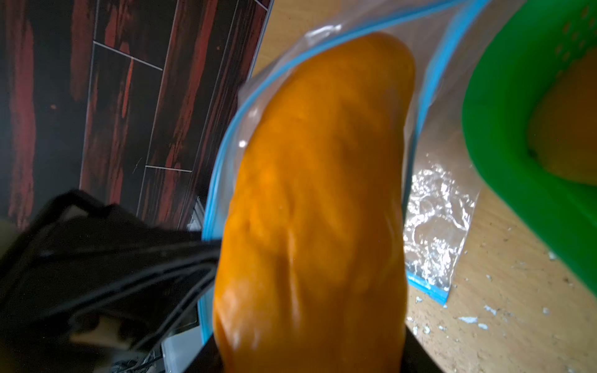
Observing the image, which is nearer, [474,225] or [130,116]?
[474,225]

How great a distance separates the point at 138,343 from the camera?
0.10 metres

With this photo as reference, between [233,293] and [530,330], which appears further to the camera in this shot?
[530,330]

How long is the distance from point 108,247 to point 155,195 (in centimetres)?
61.3

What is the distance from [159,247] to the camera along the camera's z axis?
0.09 metres

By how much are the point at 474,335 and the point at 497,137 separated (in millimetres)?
171

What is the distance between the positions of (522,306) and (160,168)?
701 mm

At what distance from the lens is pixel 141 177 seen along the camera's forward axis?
54.8 cm

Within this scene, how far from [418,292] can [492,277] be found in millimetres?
64

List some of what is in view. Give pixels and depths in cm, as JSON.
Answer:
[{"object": "mango", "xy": [317, 194], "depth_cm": 6.4}]

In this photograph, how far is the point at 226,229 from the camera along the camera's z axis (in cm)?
7.4

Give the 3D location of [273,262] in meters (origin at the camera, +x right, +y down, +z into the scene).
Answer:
(-0.009, 0.022, 0.065)

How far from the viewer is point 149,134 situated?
514mm

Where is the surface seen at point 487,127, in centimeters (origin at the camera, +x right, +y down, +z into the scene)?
(10.5, -3.0, 11.8)

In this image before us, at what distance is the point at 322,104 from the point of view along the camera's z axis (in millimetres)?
68

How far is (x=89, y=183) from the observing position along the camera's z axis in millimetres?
489

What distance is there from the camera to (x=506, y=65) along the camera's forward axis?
0.12 metres

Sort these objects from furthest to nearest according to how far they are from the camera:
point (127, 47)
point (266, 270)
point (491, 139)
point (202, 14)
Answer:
1. point (202, 14)
2. point (127, 47)
3. point (491, 139)
4. point (266, 270)
